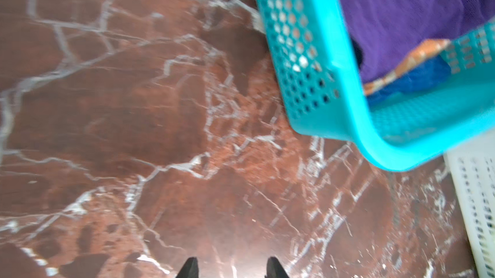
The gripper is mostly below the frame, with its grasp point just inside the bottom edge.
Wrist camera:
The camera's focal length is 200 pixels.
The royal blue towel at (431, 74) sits 37 cm from the gripper's fingertips.
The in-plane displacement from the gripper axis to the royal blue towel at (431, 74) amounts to 28 cm to the right and 6 cm up.
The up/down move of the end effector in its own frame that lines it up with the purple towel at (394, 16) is 12 cm up.
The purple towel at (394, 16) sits 28 cm from the gripper's fingertips.
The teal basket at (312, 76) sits 13 cm from the gripper's fingertips.
